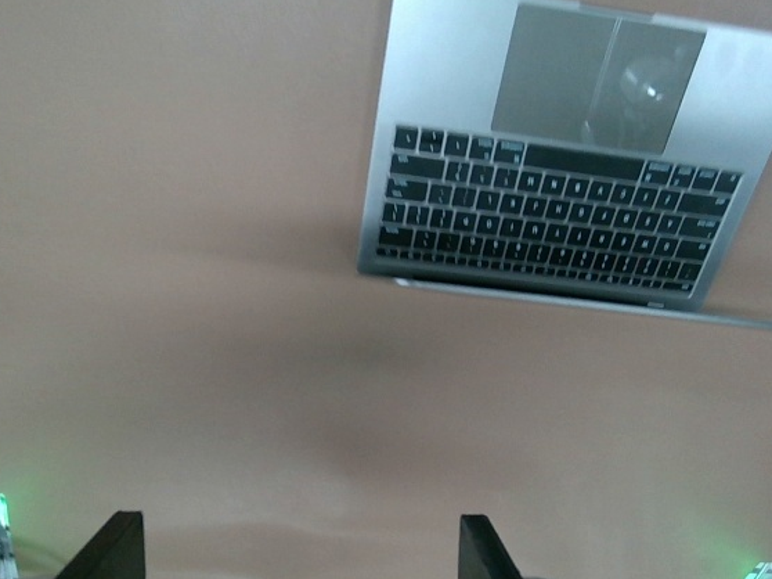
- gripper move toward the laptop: right by 185 millimetres, then up by 169 millimetres, then forward by 250 millimetres
